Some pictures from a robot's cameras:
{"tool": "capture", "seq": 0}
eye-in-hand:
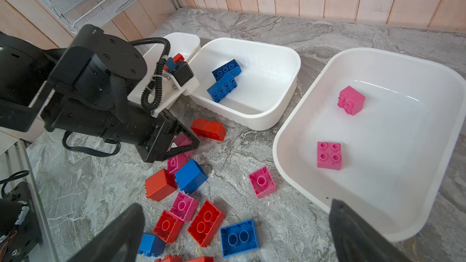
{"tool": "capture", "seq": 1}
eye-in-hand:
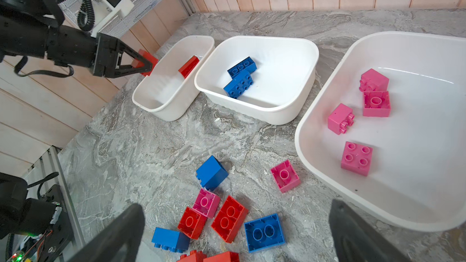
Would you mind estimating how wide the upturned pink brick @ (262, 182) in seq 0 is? 1.3 inches
